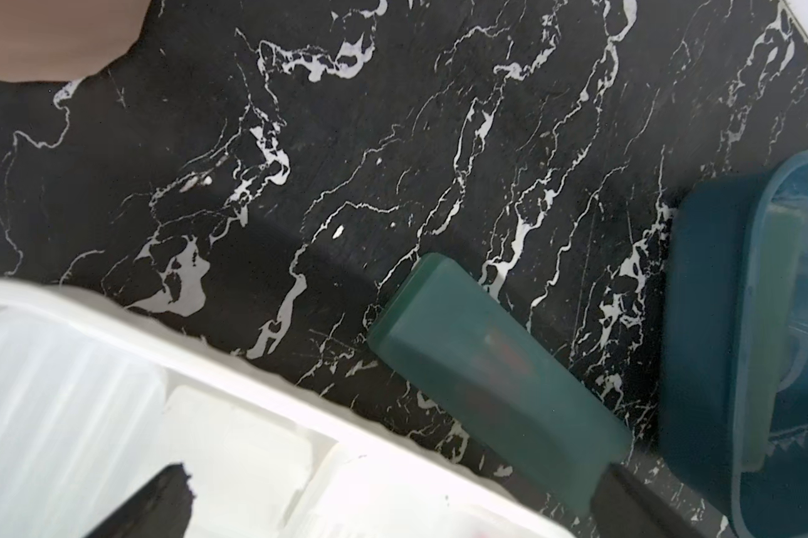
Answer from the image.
How should I move — left/right, up/down — so the gripper aims at the peach plant pot seen at (x=31, y=9)? [centimeters] Just the number. Positive means right and down. -10.4, -9.1
If the hand keeps moving straight where it points, how far until the fingertips are level with the peach plant pot seen at (x=31, y=9)? [centimeters] Just the number. 7.3
